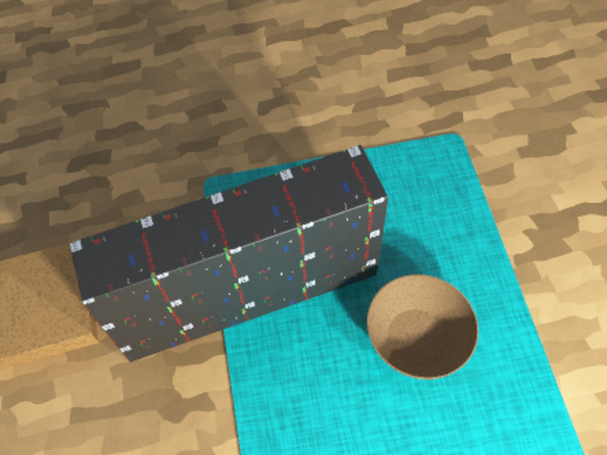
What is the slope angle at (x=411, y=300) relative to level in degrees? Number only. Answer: 52
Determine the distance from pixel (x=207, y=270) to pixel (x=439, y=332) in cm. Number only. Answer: 23
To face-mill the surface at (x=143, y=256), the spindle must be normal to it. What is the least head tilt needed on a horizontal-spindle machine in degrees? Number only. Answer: 90
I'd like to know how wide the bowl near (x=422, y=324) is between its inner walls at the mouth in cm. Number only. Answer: 9
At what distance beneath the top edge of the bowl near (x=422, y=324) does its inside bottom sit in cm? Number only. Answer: 3
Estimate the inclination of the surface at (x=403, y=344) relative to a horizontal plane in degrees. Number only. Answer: 0
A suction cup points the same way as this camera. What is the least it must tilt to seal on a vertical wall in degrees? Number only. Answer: 63
